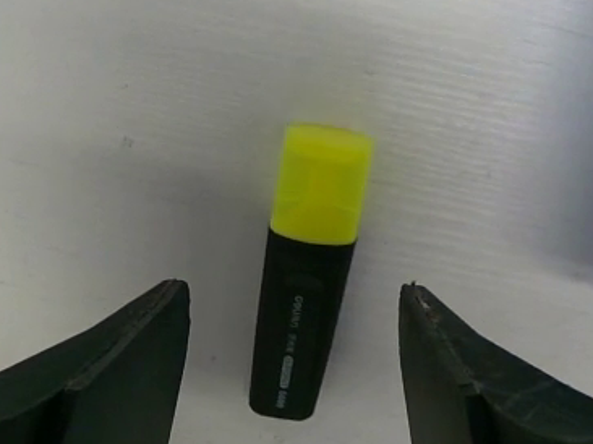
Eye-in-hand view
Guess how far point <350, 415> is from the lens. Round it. 24 cm.
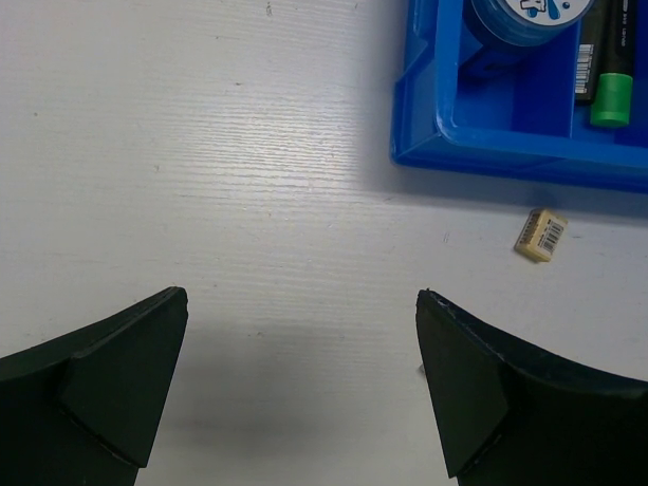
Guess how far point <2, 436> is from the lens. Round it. 6 cm.
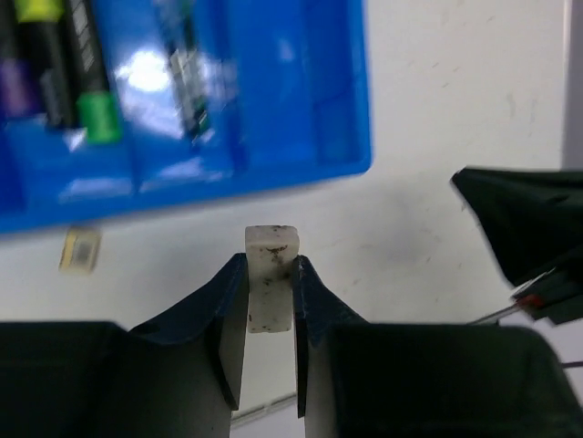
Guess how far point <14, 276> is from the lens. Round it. 28 cm.
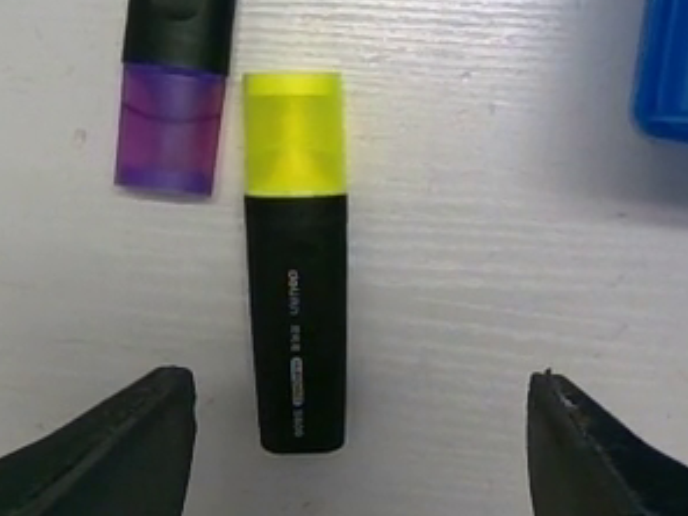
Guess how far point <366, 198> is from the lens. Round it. 26 cm.
